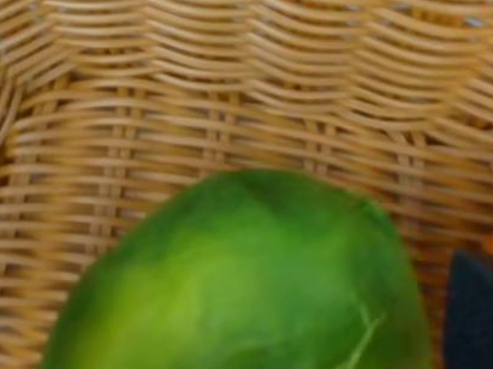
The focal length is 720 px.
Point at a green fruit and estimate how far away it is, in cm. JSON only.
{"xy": [244, 289], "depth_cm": 12.3}
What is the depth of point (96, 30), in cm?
17.7
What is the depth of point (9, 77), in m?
0.187
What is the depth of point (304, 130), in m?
0.187
